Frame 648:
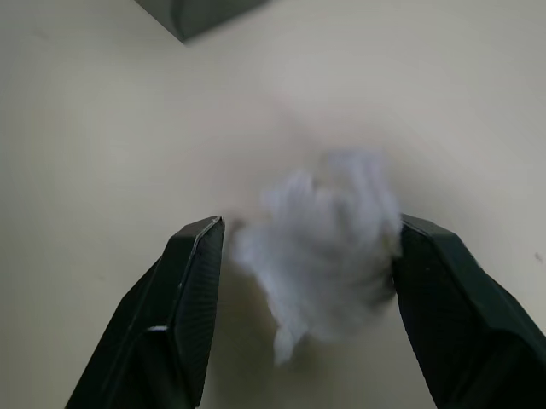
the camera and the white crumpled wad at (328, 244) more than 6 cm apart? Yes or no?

yes

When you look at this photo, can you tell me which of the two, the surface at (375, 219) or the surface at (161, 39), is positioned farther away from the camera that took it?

the surface at (161, 39)

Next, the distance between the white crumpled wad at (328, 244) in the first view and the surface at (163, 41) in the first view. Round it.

13 cm

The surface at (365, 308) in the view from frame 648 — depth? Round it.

8 cm

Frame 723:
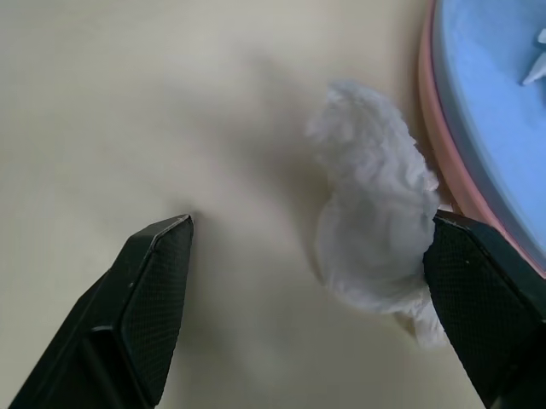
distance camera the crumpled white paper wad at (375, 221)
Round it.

8 cm

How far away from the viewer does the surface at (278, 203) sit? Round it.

11 cm

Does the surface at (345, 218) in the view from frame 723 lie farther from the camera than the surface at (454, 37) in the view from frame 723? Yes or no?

no

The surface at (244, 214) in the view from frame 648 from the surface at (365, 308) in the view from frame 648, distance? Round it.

4 cm

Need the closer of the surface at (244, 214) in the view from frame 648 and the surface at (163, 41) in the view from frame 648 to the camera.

the surface at (244, 214) in the view from frame 648

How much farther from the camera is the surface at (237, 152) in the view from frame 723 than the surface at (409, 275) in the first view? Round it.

4 cm

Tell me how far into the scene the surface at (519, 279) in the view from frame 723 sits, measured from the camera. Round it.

6 cm

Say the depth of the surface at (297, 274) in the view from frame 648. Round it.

9 cm

